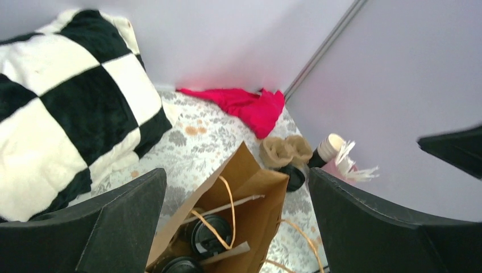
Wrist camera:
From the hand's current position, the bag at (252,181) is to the right.
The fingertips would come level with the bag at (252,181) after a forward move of 15.5 centimeters.
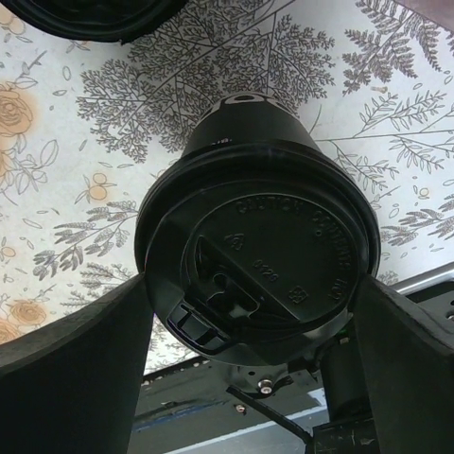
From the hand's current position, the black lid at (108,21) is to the left.
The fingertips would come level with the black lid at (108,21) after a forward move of 8.5 centimeters.
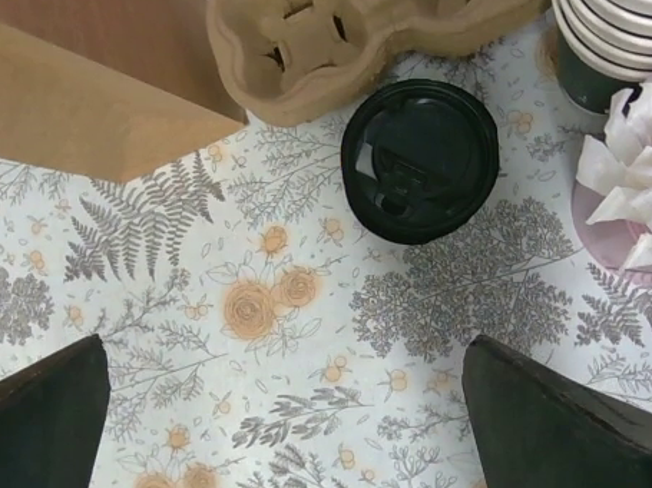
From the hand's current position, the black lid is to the right.
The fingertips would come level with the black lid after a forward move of 22.3 centimeters.
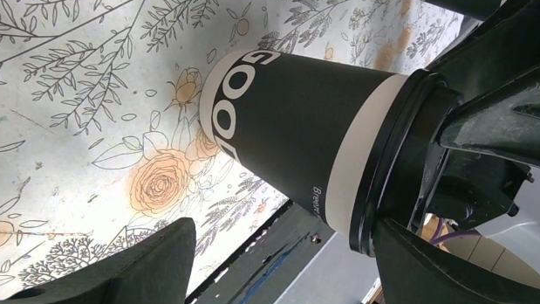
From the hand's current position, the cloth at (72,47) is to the left.
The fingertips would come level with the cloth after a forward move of 4.8 centimeters.
